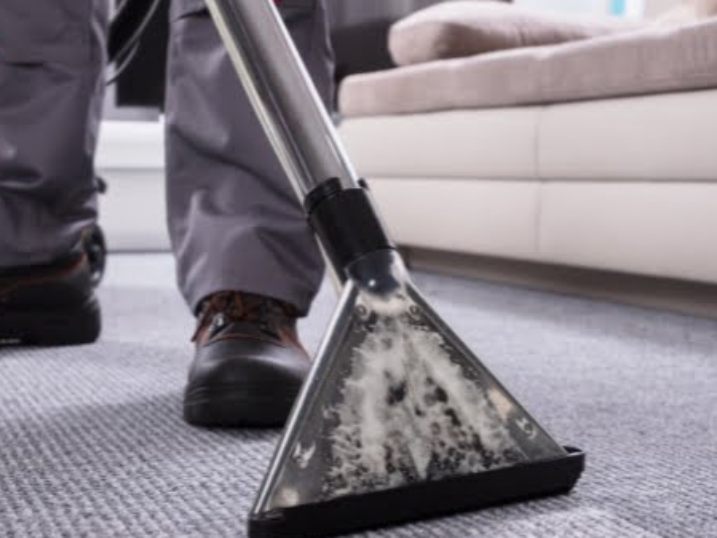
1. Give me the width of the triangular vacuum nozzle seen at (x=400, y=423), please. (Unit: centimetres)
Probably around 21.6 centimetres.
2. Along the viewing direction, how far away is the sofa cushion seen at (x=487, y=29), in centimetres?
It's about 313.8 centimetres away.
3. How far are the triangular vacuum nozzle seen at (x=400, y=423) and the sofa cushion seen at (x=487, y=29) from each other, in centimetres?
Somewhere around 180.4 centimetres.
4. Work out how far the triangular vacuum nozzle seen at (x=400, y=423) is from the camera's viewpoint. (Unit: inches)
Its depth is about 58.1 inches.
